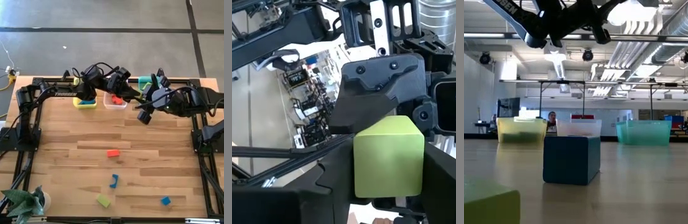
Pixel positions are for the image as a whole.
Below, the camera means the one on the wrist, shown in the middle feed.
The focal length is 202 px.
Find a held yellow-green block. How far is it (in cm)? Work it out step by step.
Location: (389, 155)
Opposite edges: (353, 158), (423, 155)
Size in pixels = sqrt((423 - 353)**2 + (158 - 155)**2) = 70 px
Physical size ~ 3.0 cm
Distance = focal length * physical size / size in pixels = 202 * 3.0 / 70 = 8.7 cm
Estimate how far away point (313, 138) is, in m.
3.441
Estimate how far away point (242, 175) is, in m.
0.602
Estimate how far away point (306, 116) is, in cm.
360.1
